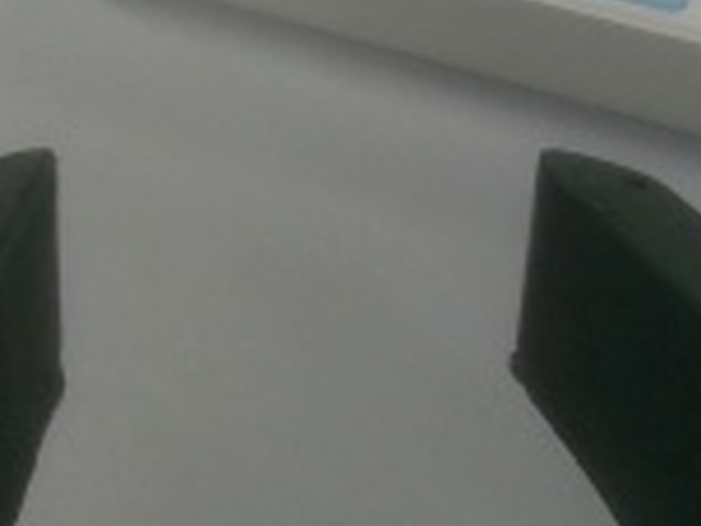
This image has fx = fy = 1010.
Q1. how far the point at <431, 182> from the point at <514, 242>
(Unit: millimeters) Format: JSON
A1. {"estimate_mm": 20}

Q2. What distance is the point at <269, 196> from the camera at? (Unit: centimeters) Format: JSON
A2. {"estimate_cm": 20.5}

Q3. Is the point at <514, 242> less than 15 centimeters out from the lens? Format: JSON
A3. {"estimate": false}

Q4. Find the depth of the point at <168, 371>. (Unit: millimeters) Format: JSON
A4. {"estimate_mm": 187}

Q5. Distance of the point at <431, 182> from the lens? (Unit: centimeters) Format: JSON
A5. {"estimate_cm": 20.9}

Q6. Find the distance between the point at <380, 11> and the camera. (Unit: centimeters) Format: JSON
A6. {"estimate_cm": 20.9}

